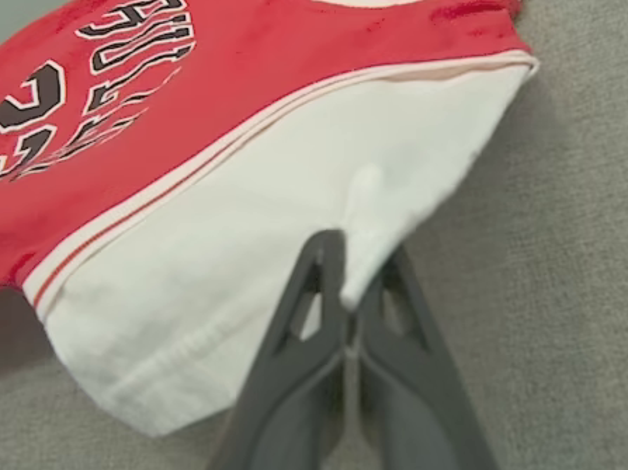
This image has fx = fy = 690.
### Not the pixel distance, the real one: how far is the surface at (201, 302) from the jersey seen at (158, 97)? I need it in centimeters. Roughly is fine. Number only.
15

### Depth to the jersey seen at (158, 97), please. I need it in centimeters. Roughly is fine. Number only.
29

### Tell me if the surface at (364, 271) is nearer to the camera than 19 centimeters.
Yes.

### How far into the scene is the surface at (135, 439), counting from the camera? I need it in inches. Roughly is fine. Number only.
9

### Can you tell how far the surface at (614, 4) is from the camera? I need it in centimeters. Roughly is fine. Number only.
23

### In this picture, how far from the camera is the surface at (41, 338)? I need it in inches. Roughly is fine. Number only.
10

